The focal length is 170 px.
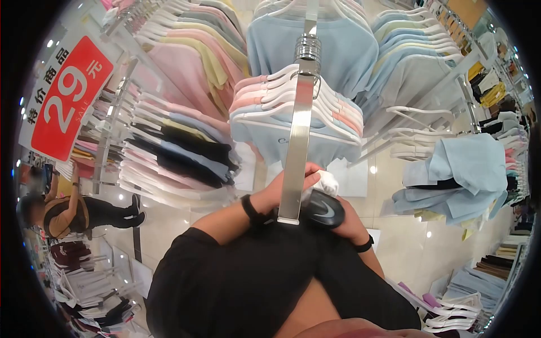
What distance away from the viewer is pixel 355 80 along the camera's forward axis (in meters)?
0.486

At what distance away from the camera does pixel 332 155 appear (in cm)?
59.4

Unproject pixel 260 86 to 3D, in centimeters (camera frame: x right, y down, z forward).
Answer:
(-4.7, -21.5, 42.9)

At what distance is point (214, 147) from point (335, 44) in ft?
1.869

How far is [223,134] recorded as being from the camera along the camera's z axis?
2.096 ft

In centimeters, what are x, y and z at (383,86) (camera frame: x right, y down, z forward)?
(37.9, -28.7, 48.7)

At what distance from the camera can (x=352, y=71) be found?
1.527ft

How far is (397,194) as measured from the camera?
0.461m

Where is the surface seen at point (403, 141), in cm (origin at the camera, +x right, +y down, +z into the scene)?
(39.4, -7.7, 43.2)

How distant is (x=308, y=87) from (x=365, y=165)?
1.431m

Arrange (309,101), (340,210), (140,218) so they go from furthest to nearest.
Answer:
(140,218), (340,210), (309,101)

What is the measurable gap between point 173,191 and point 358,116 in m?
0.568

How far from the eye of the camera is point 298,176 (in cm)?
20.7

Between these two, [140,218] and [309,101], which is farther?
[140,218]

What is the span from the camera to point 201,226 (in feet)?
1.145

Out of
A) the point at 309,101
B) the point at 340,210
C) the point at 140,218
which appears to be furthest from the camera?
the point at 140,218

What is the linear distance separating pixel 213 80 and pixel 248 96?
19.0cm

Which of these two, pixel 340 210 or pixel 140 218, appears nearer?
pixel 340 210

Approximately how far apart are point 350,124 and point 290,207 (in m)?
0.332

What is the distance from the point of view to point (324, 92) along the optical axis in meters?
0.372

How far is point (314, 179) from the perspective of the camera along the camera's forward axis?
34.2 cm

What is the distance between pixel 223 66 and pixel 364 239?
0.645 metres
